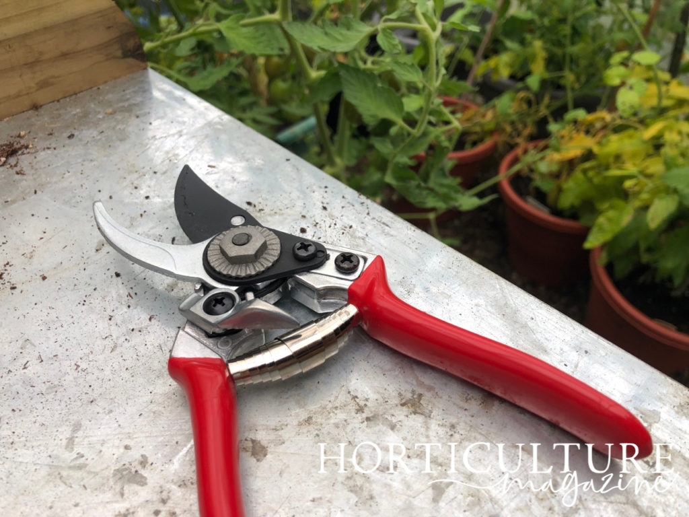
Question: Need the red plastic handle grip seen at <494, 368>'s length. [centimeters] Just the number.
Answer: 12.0

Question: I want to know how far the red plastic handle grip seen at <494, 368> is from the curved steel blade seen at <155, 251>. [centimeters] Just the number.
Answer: 13.6

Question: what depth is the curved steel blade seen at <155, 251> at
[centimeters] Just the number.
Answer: 27.7

